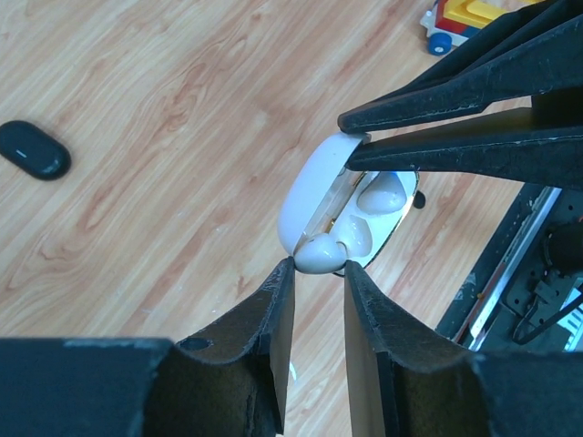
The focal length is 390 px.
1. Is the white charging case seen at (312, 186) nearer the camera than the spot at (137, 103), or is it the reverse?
the white charging case seen at (312, 186)
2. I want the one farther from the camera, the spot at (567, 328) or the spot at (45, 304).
the spot at (567, 328)
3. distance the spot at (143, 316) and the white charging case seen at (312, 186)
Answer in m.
0.312 meters
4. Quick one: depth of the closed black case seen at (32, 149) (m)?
0.374 meters
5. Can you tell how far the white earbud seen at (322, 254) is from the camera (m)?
0.148 meters
